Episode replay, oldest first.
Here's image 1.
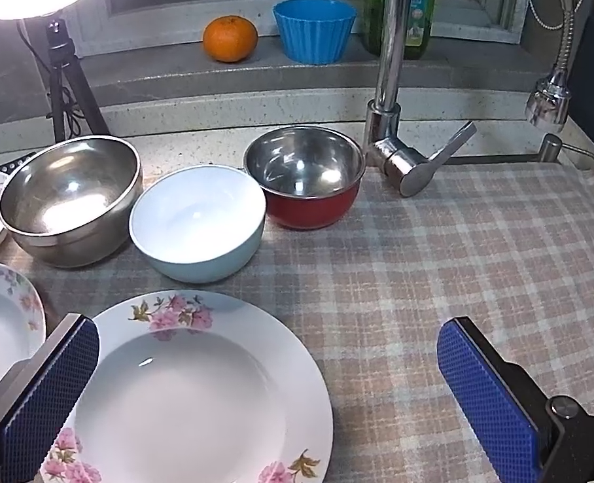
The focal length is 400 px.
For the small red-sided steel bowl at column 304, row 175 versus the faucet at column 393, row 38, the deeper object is the small red-sided steel bowl.
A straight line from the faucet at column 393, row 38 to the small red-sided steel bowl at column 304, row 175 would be 15.9 cm long.
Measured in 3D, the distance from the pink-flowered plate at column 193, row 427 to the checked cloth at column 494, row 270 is 28.8 cm.
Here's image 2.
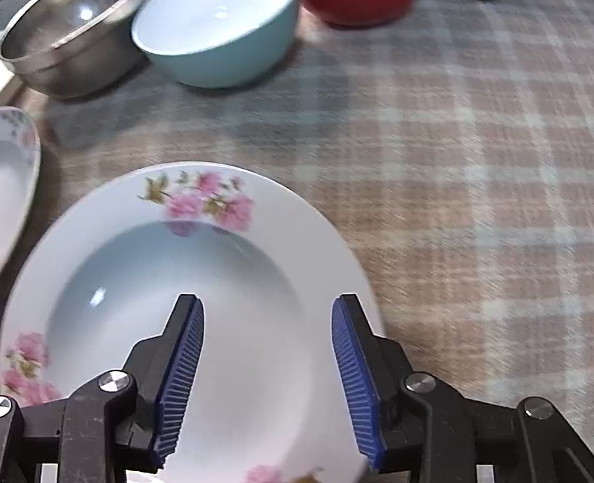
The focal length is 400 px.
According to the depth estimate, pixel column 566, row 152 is 20.4 cm from the camera.
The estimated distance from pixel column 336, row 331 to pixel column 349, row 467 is 6.9 cm.
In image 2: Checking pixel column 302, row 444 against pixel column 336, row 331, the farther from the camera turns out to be pixel column 302, row 444.
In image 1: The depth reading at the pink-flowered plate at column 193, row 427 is 25.2 cm.
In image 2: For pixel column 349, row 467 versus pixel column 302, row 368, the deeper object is pixel column 302, row 368.
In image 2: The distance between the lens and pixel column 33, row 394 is 17.2 cm.
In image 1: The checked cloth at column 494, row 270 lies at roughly 34.7 cm from the camera.
